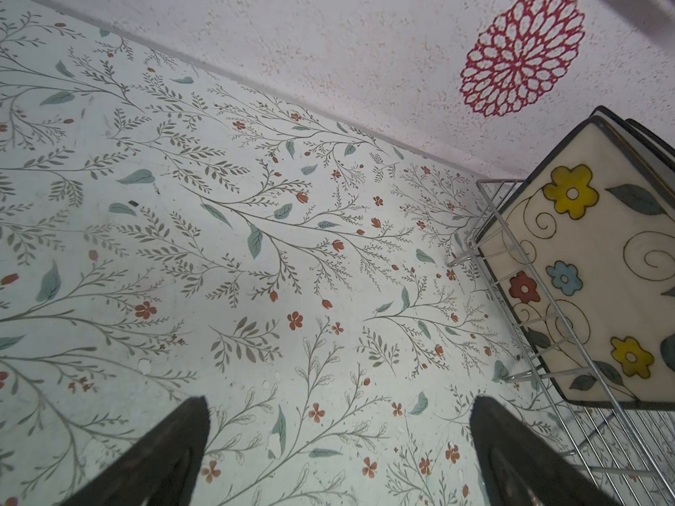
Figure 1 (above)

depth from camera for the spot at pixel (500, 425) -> 3.0 inches
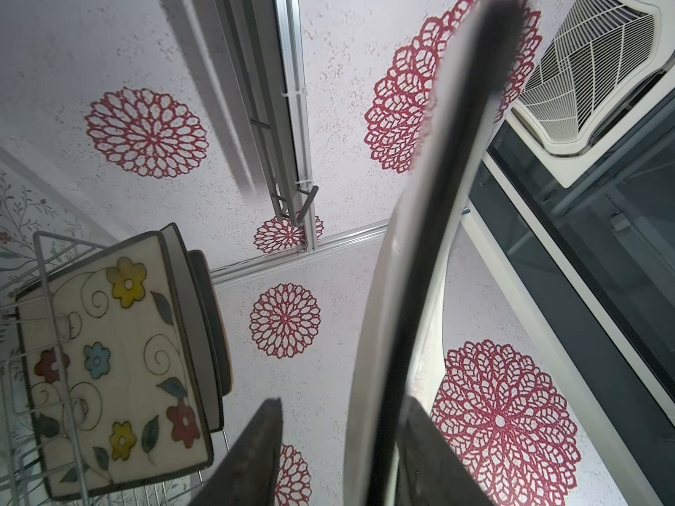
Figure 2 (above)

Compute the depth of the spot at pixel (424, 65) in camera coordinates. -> 20.3 inches
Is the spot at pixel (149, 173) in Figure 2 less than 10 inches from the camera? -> No
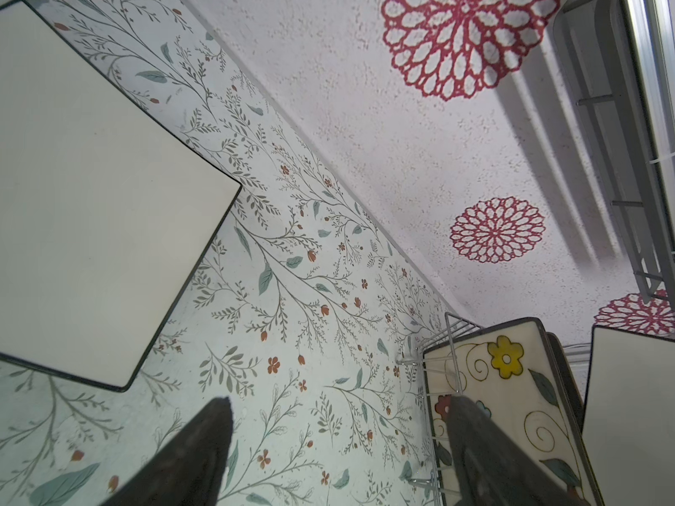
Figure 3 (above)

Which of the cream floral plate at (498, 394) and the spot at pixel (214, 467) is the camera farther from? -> The cream floral plate at (498, 394)
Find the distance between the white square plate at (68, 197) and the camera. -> 9.0 inches
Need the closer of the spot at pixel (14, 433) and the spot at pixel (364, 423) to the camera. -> The spot at pixel (14, 433)
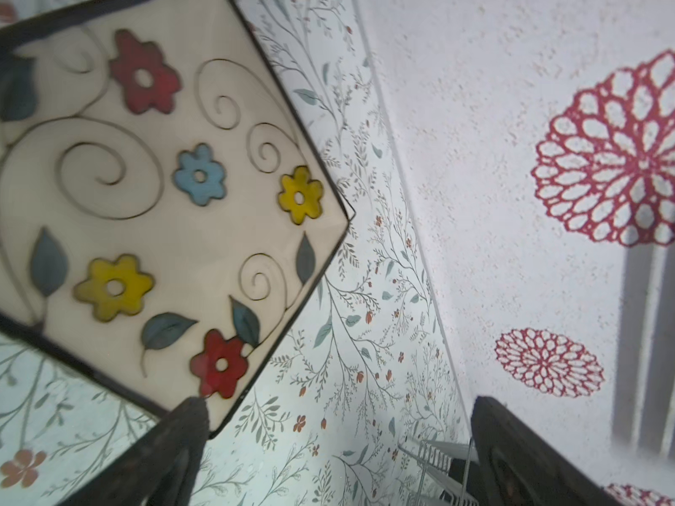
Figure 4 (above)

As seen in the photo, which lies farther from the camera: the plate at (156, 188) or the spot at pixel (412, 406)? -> The spot at pixel (412, 406)
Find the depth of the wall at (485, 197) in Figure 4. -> 17.3 inches
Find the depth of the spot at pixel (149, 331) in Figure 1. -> 9.2 inches
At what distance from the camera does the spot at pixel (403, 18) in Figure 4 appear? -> 14.6 inches
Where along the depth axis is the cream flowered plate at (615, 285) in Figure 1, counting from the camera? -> 9.7 inches
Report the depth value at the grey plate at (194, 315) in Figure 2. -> 11.5 inches
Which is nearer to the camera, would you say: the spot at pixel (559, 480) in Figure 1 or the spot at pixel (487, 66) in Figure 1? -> The spot at pixel (559, 480) in Figure 1
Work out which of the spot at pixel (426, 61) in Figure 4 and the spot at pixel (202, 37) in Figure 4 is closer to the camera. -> The spot at pixel (202, 37) in Figure 4
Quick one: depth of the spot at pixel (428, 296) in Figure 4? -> 20.8 inches
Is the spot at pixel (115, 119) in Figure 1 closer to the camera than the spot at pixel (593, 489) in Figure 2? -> Yes
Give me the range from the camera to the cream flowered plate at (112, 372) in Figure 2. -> 11.6 inches
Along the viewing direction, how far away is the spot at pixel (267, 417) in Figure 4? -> 10.9 inches
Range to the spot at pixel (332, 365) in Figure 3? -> 14.6 inches
